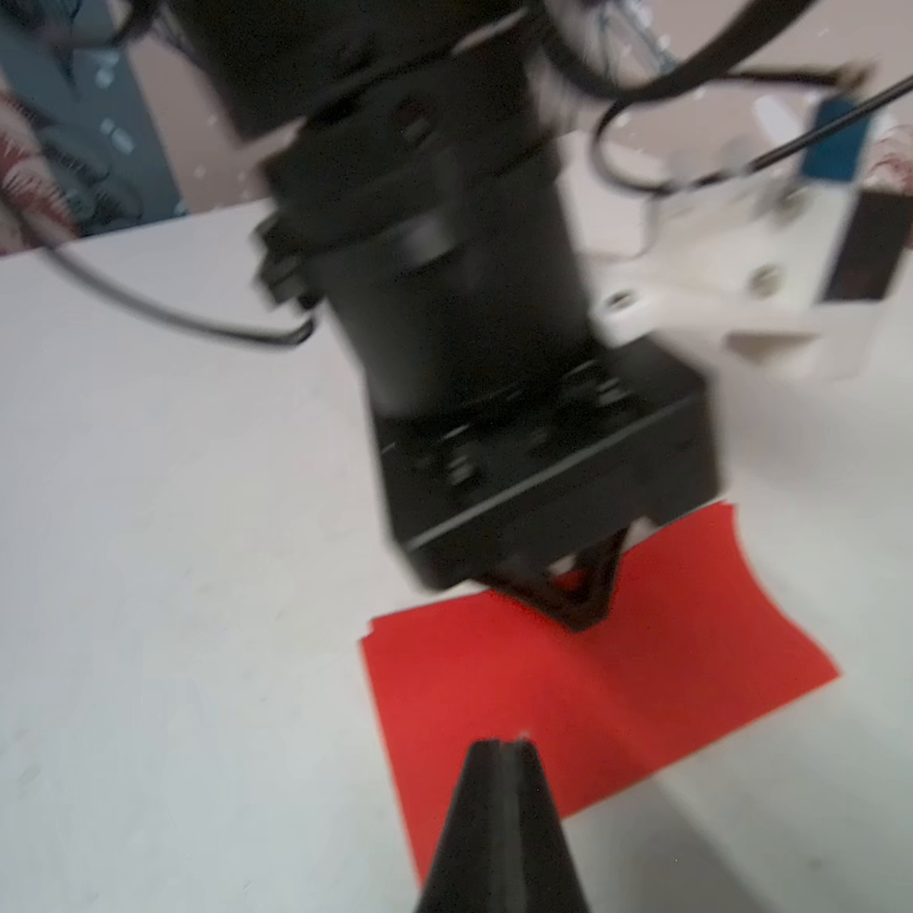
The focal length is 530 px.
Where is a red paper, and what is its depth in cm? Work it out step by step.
Position in the image: (695, 659)
Edges: (388, 754), (761, 590)
Span in the image = sqrt((761 - 388)^2 + (754 - 590)^2) = 407 px
True span: about 14.4 cm
Depth = focal length * true span / span in the image = 530 * 14.4 / 407 = 18.8 cm
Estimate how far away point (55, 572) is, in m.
0.201
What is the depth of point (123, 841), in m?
0.144
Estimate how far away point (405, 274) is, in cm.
9.3
